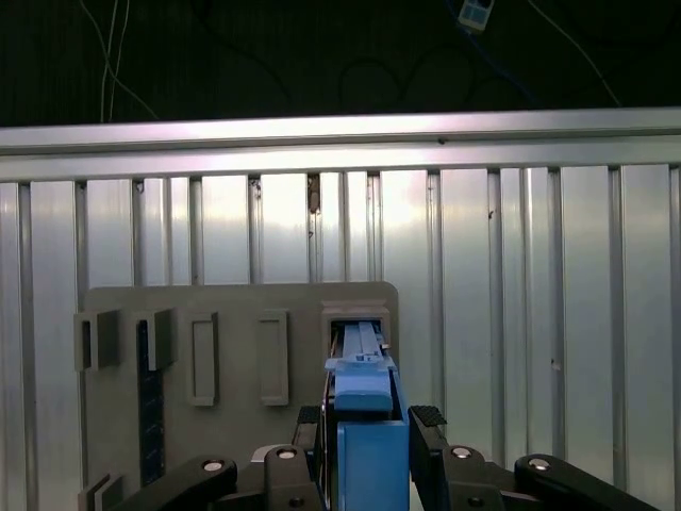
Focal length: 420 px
- the blue carrier located at (369, 452) range from camera: 12.1 cm
- depth at the fixture plate located at (235, 309): 27.3 cm
- Distance (the blue carrier located at (369, 452), the fixture plate located at (235, 309)): 17.2 cm
- distance from camera to the surface at (243, 166): 28.3 cm
- depth at the surface at (180, 182): 28.4 cm
- distance from camera to the surface at (632, 479): 27.7 cm
- the surface at (609, 324) z-depth: 27.8 cm
- sensor-to-surface at (628, 461) distance: 27.6 cm
